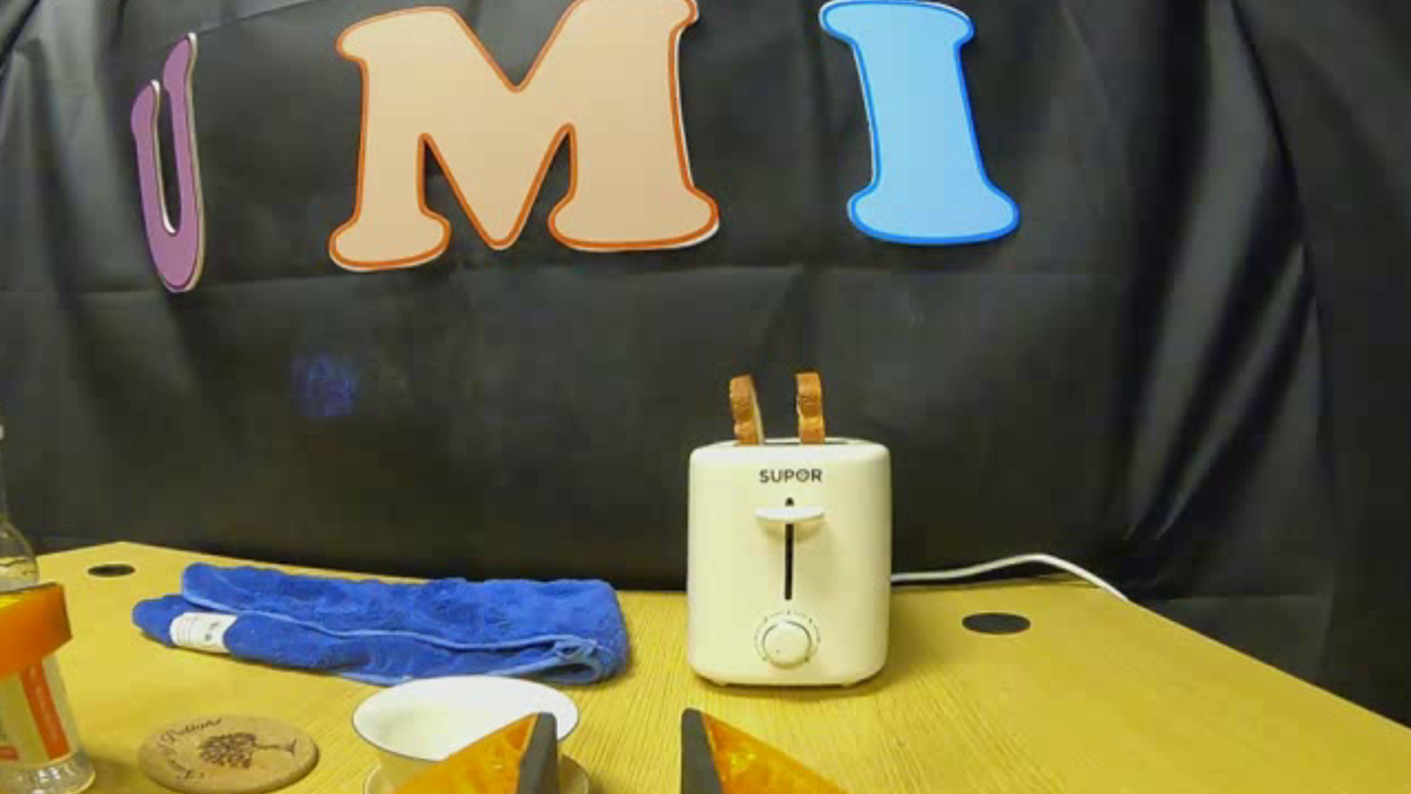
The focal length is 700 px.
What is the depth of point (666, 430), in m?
0.630
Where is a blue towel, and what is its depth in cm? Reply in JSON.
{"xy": [385, 633], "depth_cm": 43.9}
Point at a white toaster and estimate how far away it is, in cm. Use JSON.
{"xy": [788, 500], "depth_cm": 39.0}
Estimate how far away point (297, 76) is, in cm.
62.9
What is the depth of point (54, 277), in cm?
68.0
